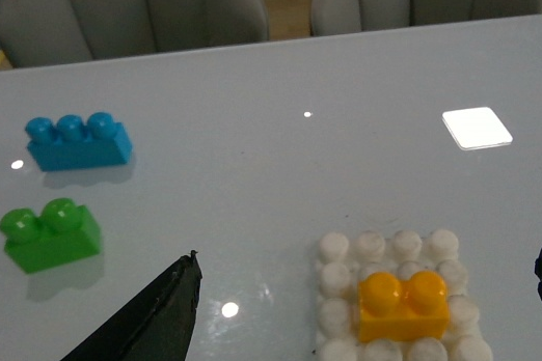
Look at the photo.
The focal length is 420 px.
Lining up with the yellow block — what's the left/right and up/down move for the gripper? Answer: 5.0cm right / 16.4cm down.
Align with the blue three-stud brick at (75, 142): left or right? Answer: Left.
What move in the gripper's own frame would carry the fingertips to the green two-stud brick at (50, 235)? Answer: 24.1cm left / 16.3cm down / 19.8cm forward.
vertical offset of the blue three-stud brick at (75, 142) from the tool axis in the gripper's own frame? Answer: 13.5cm down.
